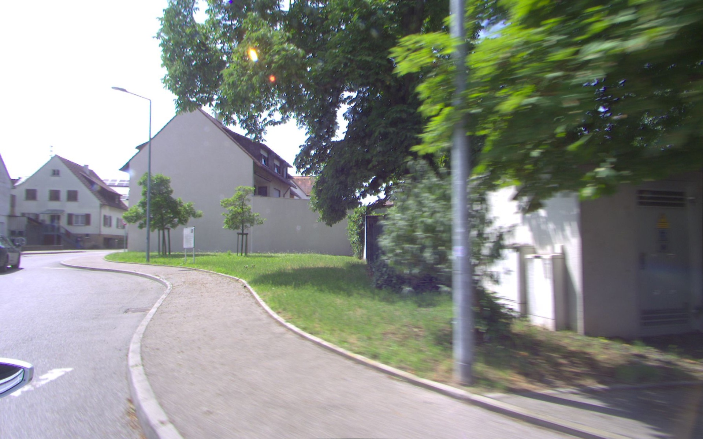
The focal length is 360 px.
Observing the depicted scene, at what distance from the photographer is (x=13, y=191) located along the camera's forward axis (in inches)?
1595

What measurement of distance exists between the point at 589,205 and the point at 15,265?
21.4m

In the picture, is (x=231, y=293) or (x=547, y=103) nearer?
(x=547, y=103)

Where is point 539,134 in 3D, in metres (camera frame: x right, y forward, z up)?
(1.48, 2.83, 0.70)

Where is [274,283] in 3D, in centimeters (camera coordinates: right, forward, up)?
(-198, 921, -142)

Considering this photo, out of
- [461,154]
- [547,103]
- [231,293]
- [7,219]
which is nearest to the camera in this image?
[547,103]

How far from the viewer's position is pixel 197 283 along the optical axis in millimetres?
10489

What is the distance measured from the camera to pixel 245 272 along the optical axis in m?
11.6

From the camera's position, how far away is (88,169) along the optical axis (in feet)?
152

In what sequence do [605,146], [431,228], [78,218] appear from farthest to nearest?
1. [78,218]
2. [605,146]
3. [431,228]

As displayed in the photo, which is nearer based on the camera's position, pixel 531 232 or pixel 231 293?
pixel 531 232

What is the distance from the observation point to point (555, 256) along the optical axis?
5030 millimetres

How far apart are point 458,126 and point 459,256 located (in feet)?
3.84

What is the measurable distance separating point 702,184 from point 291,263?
39.6ft

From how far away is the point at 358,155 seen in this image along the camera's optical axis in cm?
1019

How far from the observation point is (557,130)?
274cm

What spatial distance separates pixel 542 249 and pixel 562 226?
1.72 feet

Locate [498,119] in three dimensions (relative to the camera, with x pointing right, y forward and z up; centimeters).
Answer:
(137, 337, 96)

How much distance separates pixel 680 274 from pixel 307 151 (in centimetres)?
1161

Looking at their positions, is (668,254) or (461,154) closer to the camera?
(461,154)

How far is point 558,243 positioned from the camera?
17.2ft

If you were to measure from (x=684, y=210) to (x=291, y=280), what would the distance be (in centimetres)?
807

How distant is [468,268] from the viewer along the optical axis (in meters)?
3.23
